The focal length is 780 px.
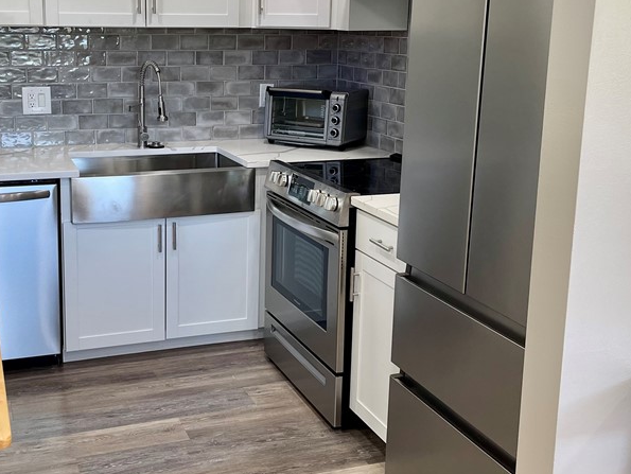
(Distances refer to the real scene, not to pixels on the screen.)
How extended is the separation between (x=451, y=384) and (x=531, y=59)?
2.92ft

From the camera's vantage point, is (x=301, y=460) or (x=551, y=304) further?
(x=301, y=460)

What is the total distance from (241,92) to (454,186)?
2187 millimetres

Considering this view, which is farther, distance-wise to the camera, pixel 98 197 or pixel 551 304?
pixel 98 197

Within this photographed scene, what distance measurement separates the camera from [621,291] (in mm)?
1640

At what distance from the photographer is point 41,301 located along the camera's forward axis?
3.23 m

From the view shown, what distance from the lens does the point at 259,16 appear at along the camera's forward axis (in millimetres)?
3534

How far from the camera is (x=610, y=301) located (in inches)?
64.5

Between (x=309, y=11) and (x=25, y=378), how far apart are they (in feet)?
6.71

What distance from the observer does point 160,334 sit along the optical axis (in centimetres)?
349

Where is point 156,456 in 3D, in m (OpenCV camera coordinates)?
(-0.56, 0.77, 2.76)

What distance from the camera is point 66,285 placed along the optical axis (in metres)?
3.25

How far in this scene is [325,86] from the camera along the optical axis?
13.3 feet

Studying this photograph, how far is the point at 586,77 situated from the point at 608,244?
0.33m

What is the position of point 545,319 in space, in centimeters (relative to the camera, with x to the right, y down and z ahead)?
(47, 17, 168)

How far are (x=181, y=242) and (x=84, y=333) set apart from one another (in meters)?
0.58

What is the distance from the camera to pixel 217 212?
3.39 metres

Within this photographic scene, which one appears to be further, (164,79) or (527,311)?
(164,79)

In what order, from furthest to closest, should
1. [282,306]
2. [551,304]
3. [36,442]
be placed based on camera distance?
[282,306] → [36,442] → [551,304]

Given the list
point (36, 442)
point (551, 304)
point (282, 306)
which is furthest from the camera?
point (282, 306)

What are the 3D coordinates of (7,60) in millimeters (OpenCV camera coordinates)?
(-1439, -822, 3476)

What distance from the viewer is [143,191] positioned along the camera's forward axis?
3.23m

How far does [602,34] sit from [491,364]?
840 millimetres
